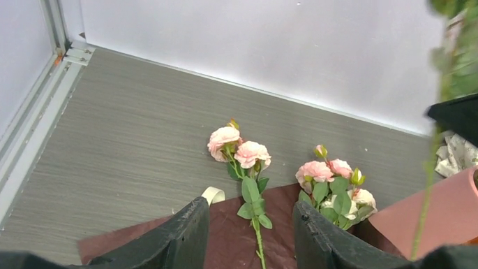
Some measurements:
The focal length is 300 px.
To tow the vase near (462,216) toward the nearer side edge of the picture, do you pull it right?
Yes

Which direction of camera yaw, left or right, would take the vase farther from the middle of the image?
Left

